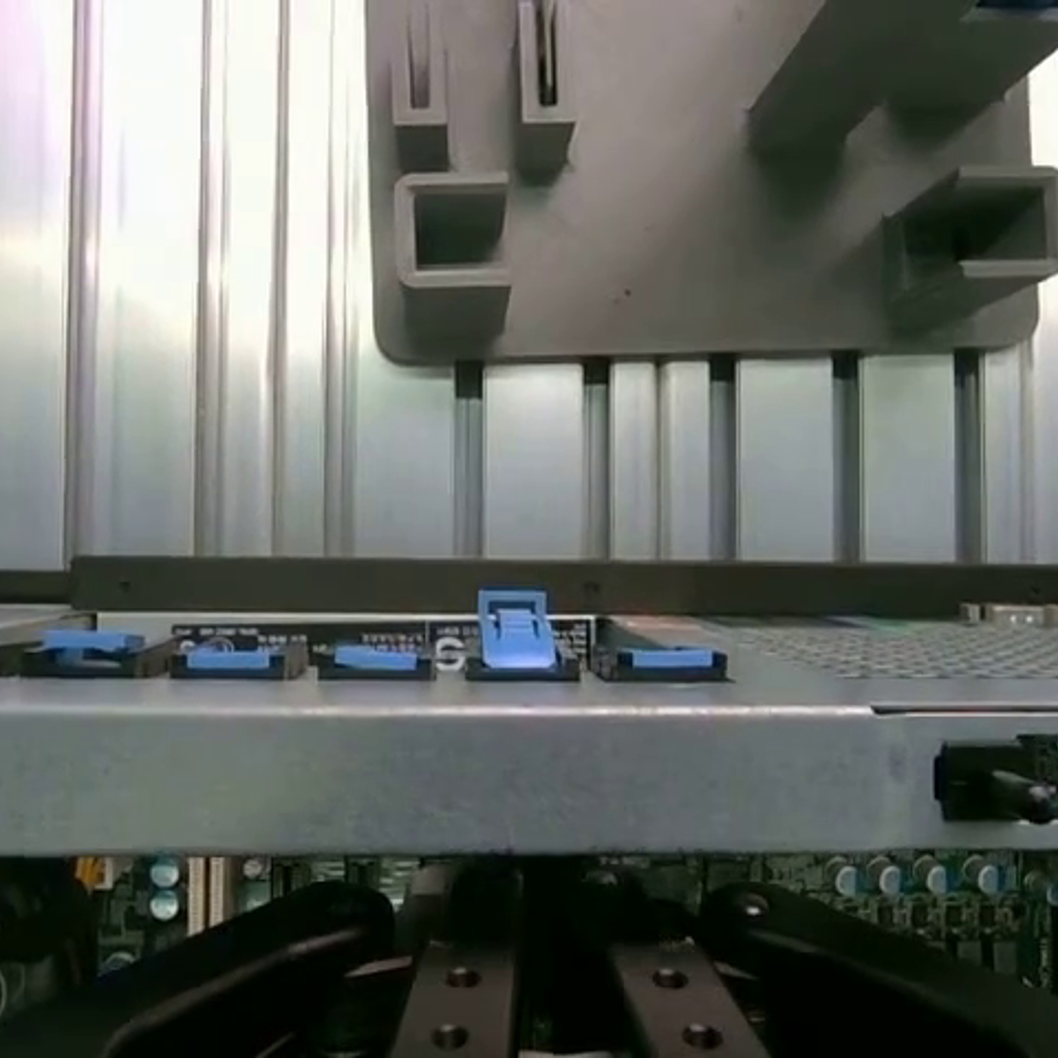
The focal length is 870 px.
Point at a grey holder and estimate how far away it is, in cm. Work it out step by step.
Location: (979, 236)
Edges: (946, 179), (1001, 299)
Size in pixels = sqrt((1001 - 946)**2 + (299 - 179)**2) = 132 px
Physical size ~ 3.7 cm
Distance = focal length * physical size / size in pixels = 870 * 3.7 / 132 = 24.4 cm
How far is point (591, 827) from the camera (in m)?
0.097
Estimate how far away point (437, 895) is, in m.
0.107
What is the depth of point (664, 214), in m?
0.270
